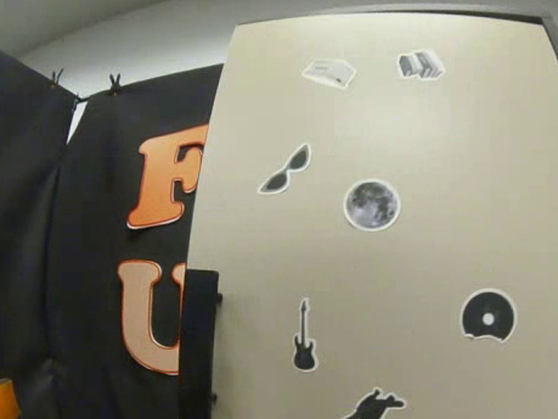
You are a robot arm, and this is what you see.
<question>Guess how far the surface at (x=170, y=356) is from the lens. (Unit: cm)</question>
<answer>The surface at (x=170, y=356) sits about 82.5cm away.</answer>
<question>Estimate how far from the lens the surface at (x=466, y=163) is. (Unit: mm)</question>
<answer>The camera is 305mm from the surface at (x=466, y=163).</answer>
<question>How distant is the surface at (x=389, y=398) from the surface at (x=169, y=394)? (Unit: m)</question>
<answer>Just about 0.751m.</answer>
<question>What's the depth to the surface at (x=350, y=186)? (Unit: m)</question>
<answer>The surface at (x=350, y=186) sits about 0.325m away.</answer>
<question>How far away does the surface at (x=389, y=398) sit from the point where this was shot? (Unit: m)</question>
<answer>I'd say 0.261m.</answer>
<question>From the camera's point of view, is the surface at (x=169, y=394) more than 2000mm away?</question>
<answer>No.</answer>
